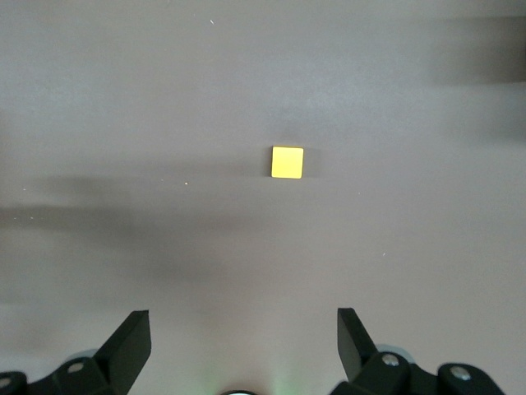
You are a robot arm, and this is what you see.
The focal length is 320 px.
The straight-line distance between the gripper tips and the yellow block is 381 millimetres.
